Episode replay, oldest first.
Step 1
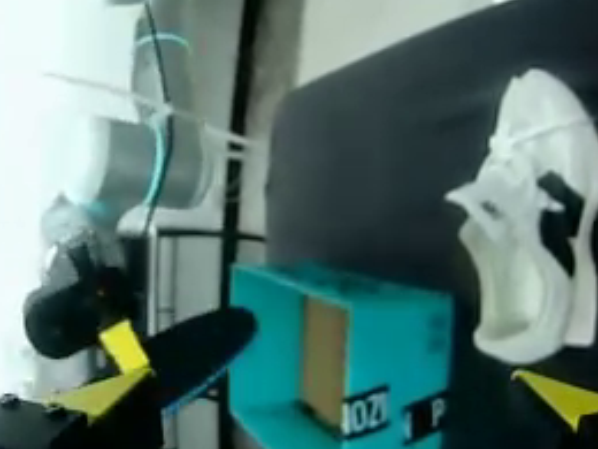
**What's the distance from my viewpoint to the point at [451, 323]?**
Approximately 589 mm

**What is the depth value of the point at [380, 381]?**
Approximately 537 mm

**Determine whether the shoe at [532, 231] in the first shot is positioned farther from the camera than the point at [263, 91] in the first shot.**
No

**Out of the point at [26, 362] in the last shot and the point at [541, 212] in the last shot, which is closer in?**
The point at [541, 212] in the last shot

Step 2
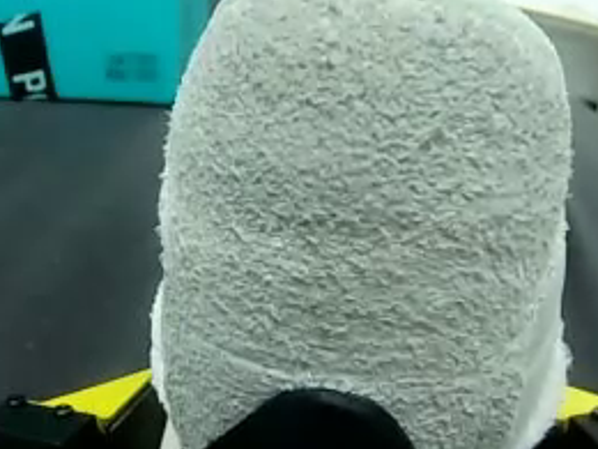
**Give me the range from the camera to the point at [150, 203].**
Approximately 238 mm

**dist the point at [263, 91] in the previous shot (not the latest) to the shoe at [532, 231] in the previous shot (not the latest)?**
Approximately 3067 mm

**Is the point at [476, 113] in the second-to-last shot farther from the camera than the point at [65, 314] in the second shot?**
Yes

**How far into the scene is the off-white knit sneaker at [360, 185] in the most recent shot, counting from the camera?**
Approximately 57 mm

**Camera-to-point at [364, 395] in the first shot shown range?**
Approximately 527 mm

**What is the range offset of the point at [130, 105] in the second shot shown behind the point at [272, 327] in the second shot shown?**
Approximately 302 mm

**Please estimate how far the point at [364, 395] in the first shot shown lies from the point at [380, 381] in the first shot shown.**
Approximately 26 mm

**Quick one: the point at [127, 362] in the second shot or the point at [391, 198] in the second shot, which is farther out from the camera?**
The point at [127, 362] in the second shot

